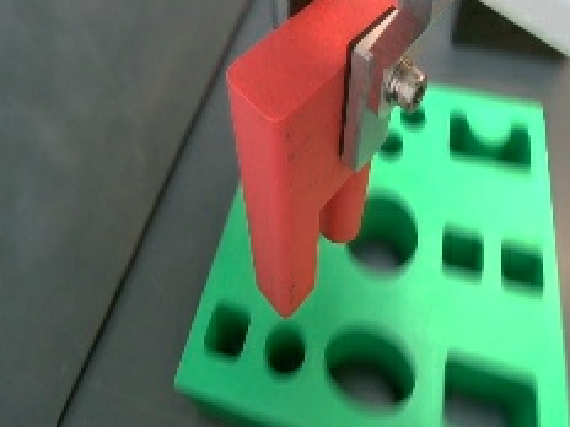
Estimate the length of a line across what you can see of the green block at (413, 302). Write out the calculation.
True size ≈ 24.1 cm
Endpoints: (194, 321), (559, 290)
Size in the image = √((559 − 194)² + (321 − 290)²) = 366 px
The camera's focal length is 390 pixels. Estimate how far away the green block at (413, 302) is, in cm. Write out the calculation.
Depth = focal length × true size / size in the image = 390 × 24.1 / 366 = 25.7 cm
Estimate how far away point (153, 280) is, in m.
0.328
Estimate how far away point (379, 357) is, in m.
0.268
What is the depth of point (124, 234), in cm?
33.0
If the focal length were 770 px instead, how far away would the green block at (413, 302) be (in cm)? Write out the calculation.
Depth = focal length × true size / size in the image = 770 × 24.1 / 366 = 50.7 cm
